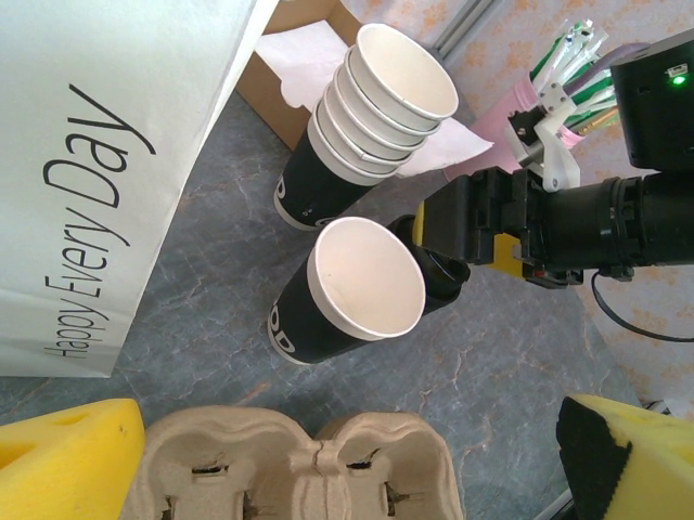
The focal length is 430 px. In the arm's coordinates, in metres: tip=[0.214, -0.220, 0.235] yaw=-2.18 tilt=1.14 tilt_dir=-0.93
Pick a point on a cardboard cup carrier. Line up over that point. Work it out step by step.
Cardboard cup carrier: pixel (294, 471)
Going straight down, the gripper lands at: (161, 491)
Error right in the picture ≈ 0.068 m
Error up in the picture ≈ 0.012 m
Picture right, in the arm's axes = (cos(yaw), sin(yaw)) = (cos(-2.18), sin(-2.18)) = (-0.572, -0.820)
Picture up, in the arm's axes = (-sin(yaw), cos(yaw)) = (0.820, -0.572)
Move = error right × picture right + error up × picture up = 0.068 × (-0.572, -0.820) + 0.012 × (0.820, -0.572) = (-0.029, -0.063) m
Target = tip + move = (0.214, -0.220) + (-0.029, -0.063) = (0.185, -0.283) m
Length of the move = √((-0.029)² + (-0.063)²) = 0.069 m
Lined up before moving (within 0.02 m)? 0.069 ≥ 0.02, so no
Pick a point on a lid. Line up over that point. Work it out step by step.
Lid: pixel (444, 274)
Going straight down, the gripper lands at: (161, 491)
Error right in the picture ≈ 0.169 m
Error up in the picture ≈ 0.157 m
Picture right, in the arm's axes = (cos(yaw), sin(yaw)) = (cos(-2.18), sin(-2.18)) = (-0.572, -0.820)
Picture up, in the arm's axes = (-sin(yaw), cos(yaw)) = (0.820, -0.572)
Move = error right × picture right + error up × picture up = 0.169 × (-0.572, -0.820) + 0.157 × (0.820, -0.572) = (0.032, -0.228) m
Target = tip + move = (0.214, -0.220) + (0.032, -0.228) = (0.246, -0.448) m
Length of the move = √(0.032² + (-0.228)²) = 0.230 m
Lined up before moving (within 0.02 m)? 0.230 ≥ 0.02, so no
